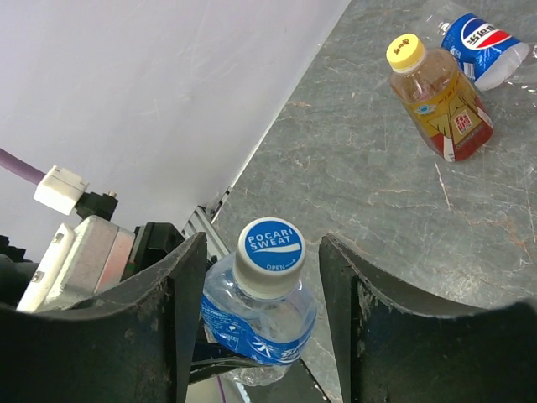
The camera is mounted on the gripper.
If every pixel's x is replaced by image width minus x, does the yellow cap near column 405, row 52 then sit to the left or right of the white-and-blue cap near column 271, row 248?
left

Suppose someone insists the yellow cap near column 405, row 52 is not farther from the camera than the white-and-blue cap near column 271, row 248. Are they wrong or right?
wrong

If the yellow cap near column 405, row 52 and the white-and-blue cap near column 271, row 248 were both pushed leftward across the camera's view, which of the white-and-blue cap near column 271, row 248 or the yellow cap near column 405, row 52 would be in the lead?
the white-and-blue cap

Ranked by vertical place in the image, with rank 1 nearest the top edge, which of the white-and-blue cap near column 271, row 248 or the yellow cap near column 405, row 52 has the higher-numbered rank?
the white-and-blue cap

